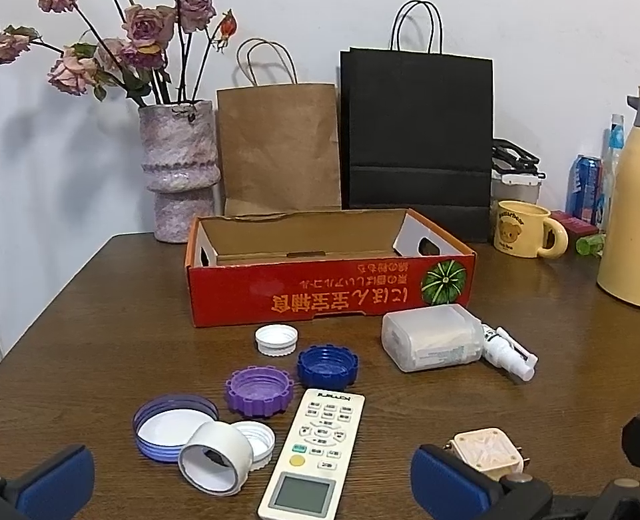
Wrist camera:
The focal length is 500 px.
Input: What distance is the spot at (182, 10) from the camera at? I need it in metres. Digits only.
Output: 0.624
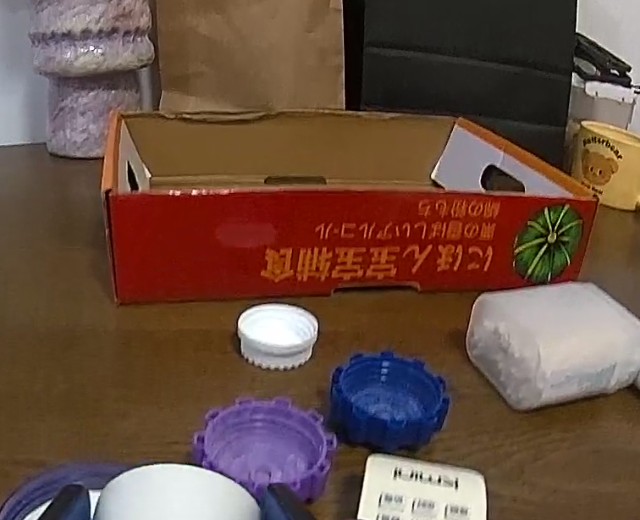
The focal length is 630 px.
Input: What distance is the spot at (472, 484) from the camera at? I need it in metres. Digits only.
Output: 0.217
